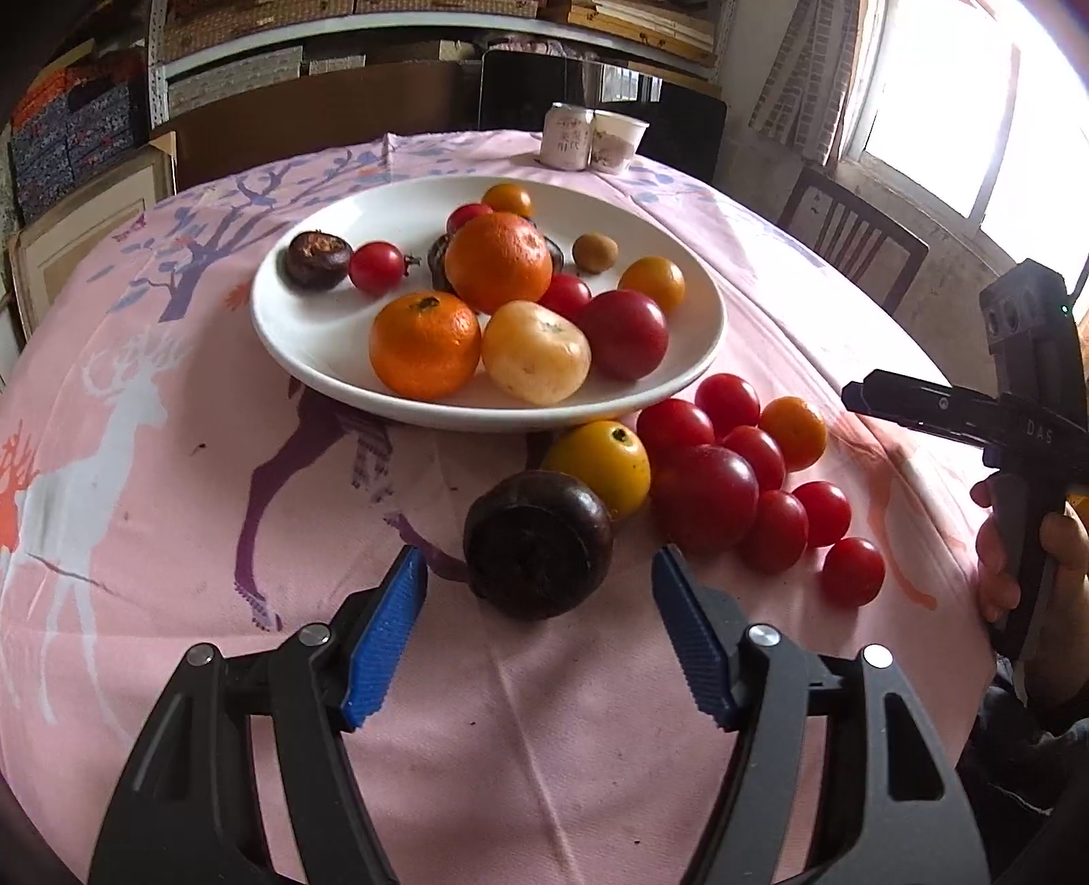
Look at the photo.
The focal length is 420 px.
Is the right half of the image free of the part of the white bowl located at (315, 336)?
Yes.
Which of the paper cup or the orange located at (425, 336) could a straight wire from the camera reach using the shorter length?
The orange.
Which side of the image, right or left, is nearer to the white bowl located at (315, 336)?
Left.
Which of the two gets the smaller horizontal pixel coordinate, the paper cup or the orange located at (425, 336)?
The orange.
Would the camera flash's light be weaker by the time it reached the dark purple round fruit located at (538, 536) than at the paper cup?
No.
To pan the camera from the orange located at (425, 336) toward the paper cup, which way should it turn, left or right?
Right.
